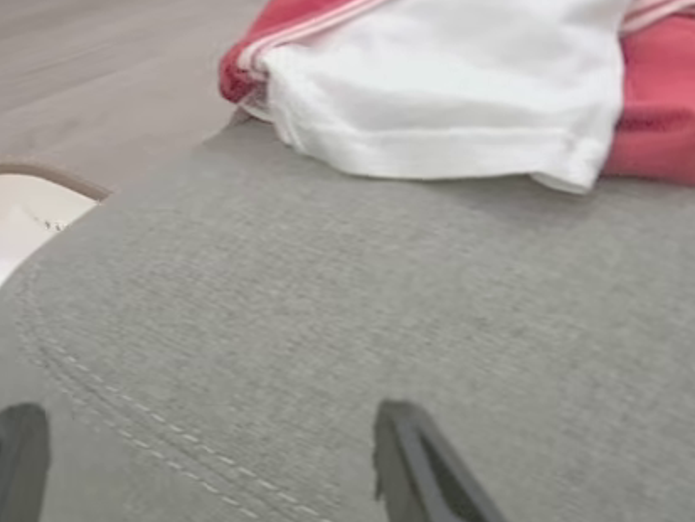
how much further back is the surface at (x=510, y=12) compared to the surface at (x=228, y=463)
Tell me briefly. It's 10.5 centimeters deeper.
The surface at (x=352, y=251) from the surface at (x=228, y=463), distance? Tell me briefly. Just about 8.3 centimeters.
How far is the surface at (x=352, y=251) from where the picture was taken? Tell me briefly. I'd say 26.1 centimeters.
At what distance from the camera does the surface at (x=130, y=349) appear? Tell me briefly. Approximately 23.8 centimeters.
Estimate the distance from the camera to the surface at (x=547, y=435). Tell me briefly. The surface at (x=547, y=435) sits about 20.7 centimeters away.
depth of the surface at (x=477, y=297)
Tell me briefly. Maybe 24.4 centimeters.
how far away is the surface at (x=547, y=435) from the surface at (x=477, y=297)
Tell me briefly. About 5.0 centimeters apart.
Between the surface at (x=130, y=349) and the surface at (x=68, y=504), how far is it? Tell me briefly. 4.9 centimeters
